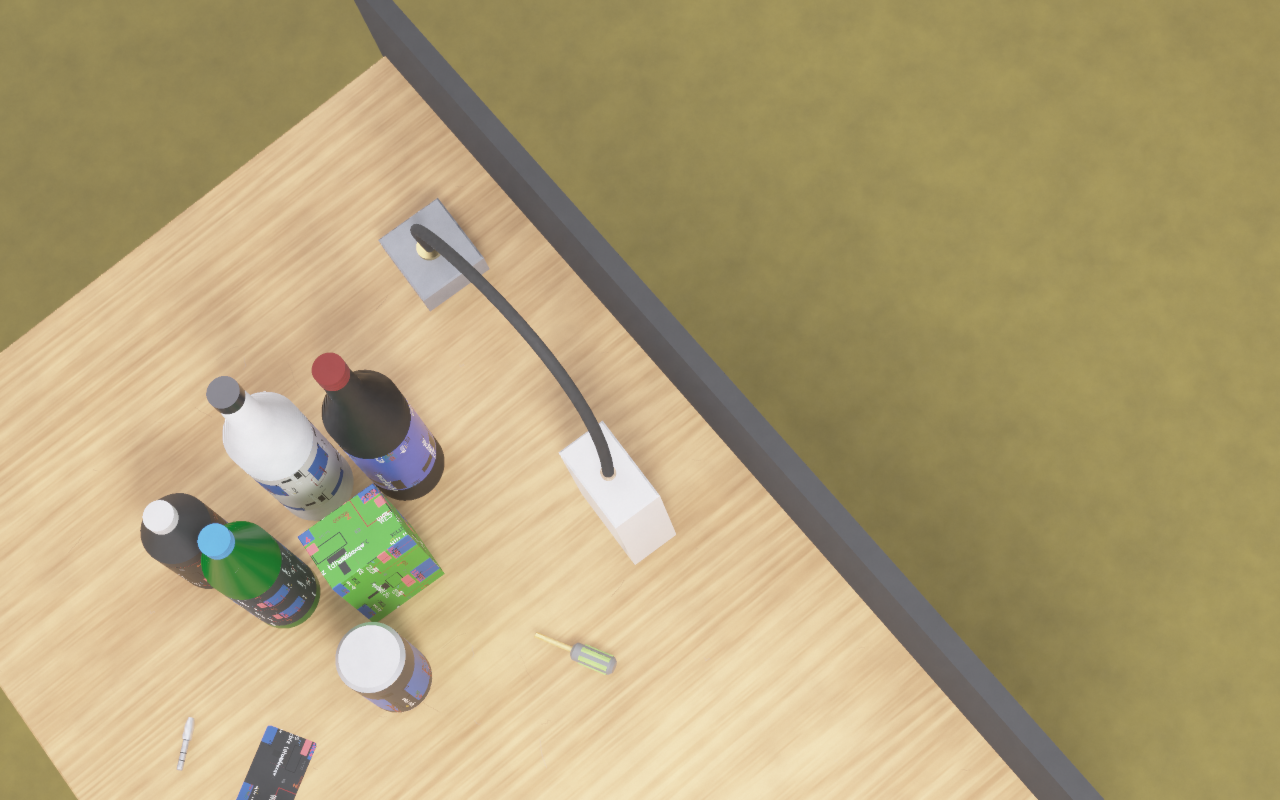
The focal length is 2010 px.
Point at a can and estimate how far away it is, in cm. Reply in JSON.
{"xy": [383, 667], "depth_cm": 184.1}
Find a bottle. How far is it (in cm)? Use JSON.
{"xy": [378, 429], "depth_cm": 183.0}
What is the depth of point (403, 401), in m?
1.86
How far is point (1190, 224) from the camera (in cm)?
285.2
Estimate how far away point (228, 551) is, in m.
1.79
